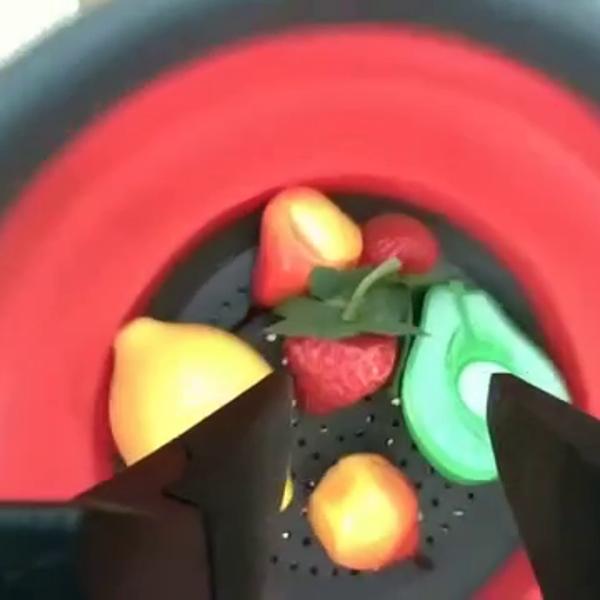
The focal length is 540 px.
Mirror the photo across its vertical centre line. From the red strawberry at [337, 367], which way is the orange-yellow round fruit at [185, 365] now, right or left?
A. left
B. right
B. right
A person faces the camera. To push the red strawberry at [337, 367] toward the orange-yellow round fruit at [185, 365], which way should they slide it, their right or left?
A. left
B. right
B. right
